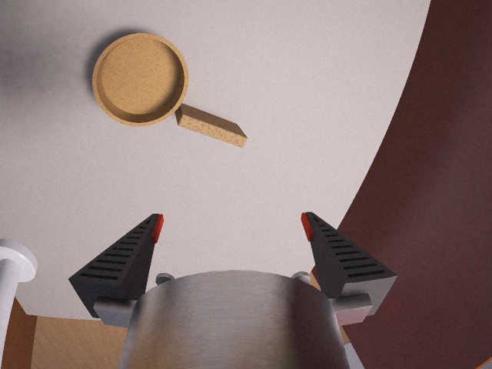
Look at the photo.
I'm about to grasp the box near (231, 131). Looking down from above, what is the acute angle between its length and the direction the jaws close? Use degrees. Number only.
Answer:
28
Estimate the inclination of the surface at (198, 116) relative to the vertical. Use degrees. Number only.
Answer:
1
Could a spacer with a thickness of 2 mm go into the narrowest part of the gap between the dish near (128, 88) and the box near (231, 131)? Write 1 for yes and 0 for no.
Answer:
1
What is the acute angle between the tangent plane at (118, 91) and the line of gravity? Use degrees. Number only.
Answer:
90
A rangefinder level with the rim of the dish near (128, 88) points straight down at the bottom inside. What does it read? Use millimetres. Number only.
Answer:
22
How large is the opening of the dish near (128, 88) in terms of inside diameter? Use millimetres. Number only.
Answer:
84
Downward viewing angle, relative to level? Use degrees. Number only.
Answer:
50
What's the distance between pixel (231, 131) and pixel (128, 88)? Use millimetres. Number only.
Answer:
116
